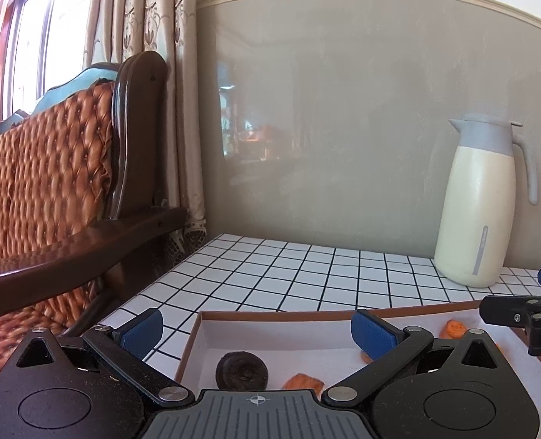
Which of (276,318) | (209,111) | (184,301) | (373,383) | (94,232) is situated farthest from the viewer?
(209,111)

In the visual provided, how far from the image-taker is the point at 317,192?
568mm

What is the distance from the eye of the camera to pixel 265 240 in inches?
22.76

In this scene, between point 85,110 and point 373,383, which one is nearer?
point 373,383

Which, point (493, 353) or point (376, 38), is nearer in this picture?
point (493, 353)

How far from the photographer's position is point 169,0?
1.591 ft

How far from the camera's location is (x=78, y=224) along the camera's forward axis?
1.510ft

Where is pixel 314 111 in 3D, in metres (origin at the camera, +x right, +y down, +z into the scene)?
(0.086, -0.212, 0.531)

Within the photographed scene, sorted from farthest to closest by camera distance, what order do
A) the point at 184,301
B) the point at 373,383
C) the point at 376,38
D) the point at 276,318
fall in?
1. the point at 376,38
2. the point at 184,301
3. the point at 276,318
4. the point at 373,383

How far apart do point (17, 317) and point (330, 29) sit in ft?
3.21

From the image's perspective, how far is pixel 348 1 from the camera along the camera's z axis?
1.448ft

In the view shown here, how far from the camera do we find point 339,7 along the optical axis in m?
0.45

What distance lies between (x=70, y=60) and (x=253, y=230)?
1.05 metres

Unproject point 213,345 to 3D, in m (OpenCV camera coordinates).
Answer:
(-0.055, 0.122, 0.257)

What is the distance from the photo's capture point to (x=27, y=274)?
0.784 feet

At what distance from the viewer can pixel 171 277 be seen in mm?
413

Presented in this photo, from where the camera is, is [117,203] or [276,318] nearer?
[276,318]

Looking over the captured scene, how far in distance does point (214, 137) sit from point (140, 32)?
0.32 meters

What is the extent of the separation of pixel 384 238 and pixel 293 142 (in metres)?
0.26

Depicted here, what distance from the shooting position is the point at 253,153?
23.19 inches

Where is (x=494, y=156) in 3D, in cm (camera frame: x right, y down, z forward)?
(33.6, -10.1, 32.8)

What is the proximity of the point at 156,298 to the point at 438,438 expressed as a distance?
0.38m

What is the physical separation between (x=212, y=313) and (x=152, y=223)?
0.28 m
